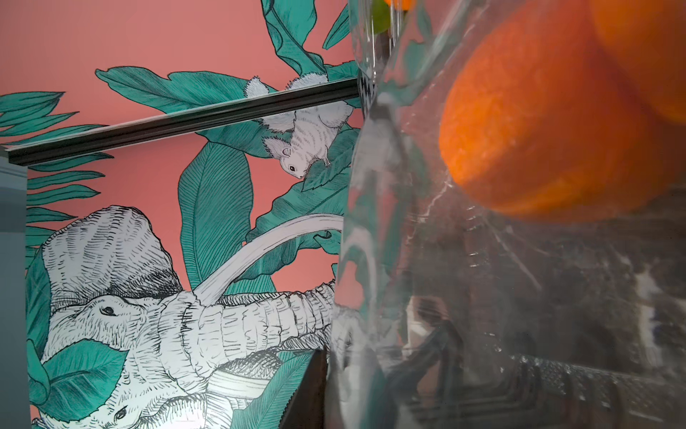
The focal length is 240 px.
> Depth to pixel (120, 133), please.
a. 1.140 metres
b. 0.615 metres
b.
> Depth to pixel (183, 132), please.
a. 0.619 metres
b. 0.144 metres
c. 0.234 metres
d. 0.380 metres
a.
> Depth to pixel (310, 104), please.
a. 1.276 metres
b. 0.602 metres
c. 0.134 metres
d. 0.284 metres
b.
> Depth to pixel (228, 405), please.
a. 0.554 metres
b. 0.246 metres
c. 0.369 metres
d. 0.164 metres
a.
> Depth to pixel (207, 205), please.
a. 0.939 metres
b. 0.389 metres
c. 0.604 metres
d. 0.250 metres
c.
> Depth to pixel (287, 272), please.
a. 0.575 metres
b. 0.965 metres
a.
